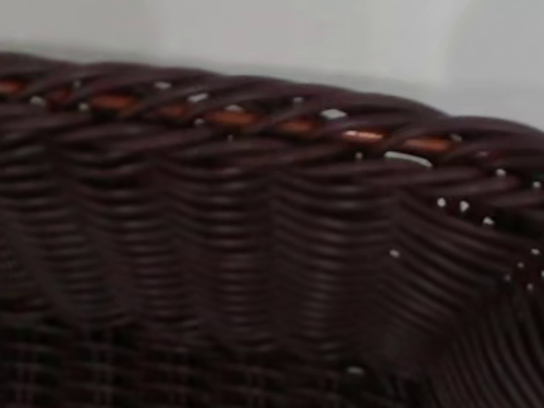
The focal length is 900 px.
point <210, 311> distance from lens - 282 mm.
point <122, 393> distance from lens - 296 mm.
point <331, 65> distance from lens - 316 mm.
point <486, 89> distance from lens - 312 mm.
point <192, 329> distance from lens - 294 mm.
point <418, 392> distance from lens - 289 mm.
